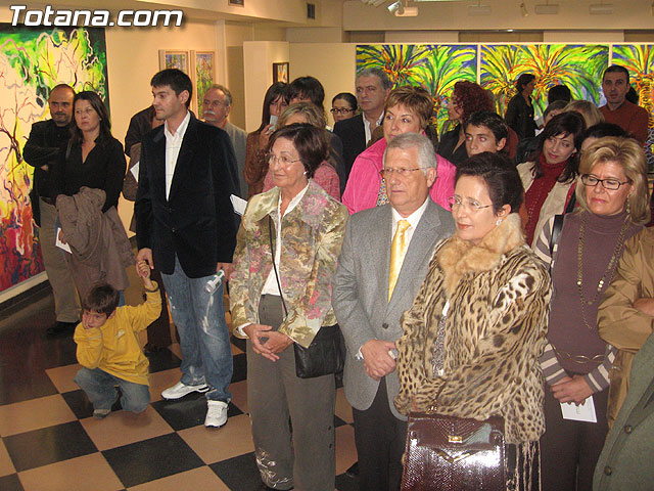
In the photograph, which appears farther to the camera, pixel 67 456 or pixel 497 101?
pixel 497 101

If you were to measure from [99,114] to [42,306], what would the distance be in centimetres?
214

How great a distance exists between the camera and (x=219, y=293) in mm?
3711

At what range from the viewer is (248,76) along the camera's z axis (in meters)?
10.0

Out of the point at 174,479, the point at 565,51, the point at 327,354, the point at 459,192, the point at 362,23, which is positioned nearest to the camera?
the point at 459,192

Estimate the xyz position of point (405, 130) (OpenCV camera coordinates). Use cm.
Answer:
(39, -57, 318)

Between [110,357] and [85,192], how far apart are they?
134 centimetres

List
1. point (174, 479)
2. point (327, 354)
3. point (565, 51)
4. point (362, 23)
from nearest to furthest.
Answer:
point (327, 354) < point (174, 479) < point (565, 51) < point (362, 23)

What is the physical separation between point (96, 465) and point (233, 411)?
84cm

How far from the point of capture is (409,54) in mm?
11984

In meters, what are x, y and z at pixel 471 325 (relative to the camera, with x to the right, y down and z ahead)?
(0.46, 0.25, 2.03)

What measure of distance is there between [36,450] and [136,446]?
530 mm

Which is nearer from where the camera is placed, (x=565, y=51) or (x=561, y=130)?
(x=561, y=130)

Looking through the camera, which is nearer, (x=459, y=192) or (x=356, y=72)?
(x=459, y=192)

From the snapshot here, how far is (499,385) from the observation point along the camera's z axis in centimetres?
204

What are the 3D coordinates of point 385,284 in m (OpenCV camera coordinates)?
(0.22, 0.15, 2.42)

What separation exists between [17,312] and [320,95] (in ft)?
10.8

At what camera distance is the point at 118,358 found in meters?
3.74

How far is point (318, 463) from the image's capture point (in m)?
2.78

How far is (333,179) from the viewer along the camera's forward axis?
10.6 feet

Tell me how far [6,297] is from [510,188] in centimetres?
500

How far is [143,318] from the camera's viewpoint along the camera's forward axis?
384 cm

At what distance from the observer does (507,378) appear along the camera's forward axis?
2.04m
